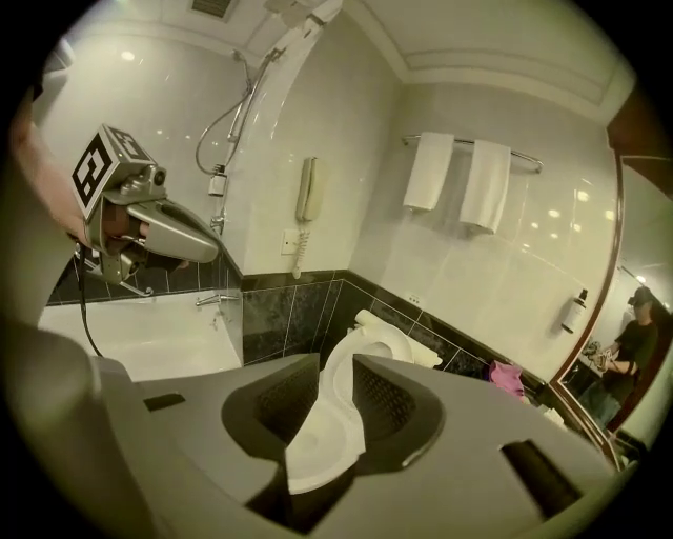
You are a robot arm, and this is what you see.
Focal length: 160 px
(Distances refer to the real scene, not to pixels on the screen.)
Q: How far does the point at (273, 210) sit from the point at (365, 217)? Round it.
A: ~51 centimetres
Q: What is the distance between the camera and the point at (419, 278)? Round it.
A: ~66 centimetres
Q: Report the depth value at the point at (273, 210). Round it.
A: ~47 centimetres
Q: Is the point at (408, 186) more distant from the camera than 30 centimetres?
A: yes
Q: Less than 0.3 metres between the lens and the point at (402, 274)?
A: no
